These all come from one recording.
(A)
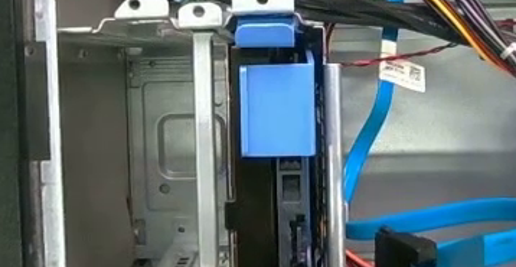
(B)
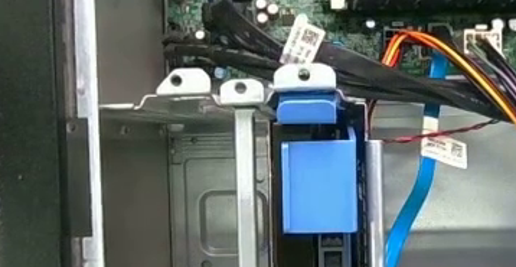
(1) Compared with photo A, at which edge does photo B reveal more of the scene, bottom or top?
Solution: top
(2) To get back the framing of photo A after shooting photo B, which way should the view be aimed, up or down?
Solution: down
